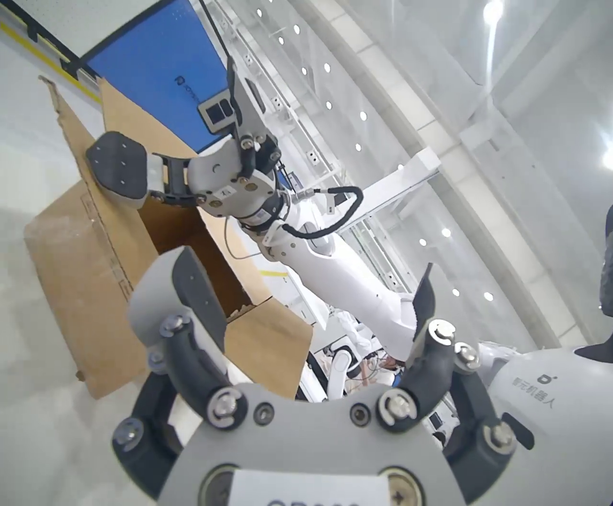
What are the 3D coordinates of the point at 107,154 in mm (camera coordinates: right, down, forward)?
(-148, -71, 156)

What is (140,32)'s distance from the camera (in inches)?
63.00

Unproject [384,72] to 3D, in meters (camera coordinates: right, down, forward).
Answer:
(1.316, -3.333, 4.086)

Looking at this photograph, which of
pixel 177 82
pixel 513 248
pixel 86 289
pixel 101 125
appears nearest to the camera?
pixel 86 289

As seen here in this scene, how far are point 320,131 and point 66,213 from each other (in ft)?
20.884

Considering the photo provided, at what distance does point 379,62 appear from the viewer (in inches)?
161.89

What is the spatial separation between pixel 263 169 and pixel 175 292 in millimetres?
147

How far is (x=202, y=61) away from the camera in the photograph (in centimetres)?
206.7

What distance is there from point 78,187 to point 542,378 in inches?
26.00

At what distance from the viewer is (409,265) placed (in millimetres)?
6151

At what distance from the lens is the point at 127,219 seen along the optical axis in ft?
0.547

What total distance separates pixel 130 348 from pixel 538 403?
19.59 inches

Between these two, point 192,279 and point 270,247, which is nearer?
point 192,279

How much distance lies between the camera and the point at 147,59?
1798 millimetres

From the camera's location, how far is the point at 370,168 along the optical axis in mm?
5703

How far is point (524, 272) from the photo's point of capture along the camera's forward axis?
12.397 feet

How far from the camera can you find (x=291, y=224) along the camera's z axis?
264mm

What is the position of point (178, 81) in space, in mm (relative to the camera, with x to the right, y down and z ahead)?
(-1296, -1659, 2108)

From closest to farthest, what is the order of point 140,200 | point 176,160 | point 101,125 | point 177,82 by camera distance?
point 140,200 → point 176,160 → point 101,125 → point 177,82

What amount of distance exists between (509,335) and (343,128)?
20.804 ft

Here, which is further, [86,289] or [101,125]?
[101,125]

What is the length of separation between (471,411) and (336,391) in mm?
2197

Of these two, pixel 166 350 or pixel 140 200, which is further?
pixel 140 200
